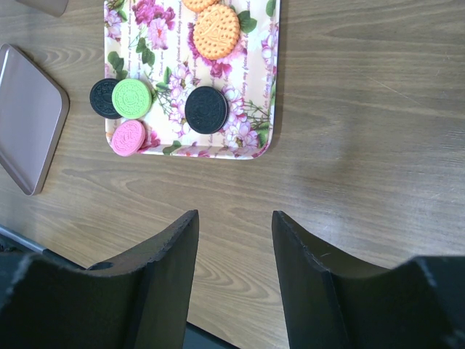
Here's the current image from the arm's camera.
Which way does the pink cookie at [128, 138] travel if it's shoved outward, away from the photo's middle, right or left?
left

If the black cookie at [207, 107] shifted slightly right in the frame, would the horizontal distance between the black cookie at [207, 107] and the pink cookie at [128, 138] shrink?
no

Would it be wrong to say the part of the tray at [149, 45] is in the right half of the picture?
yes

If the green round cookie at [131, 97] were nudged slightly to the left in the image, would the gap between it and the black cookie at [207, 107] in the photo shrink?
no

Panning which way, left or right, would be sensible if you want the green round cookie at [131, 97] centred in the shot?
left

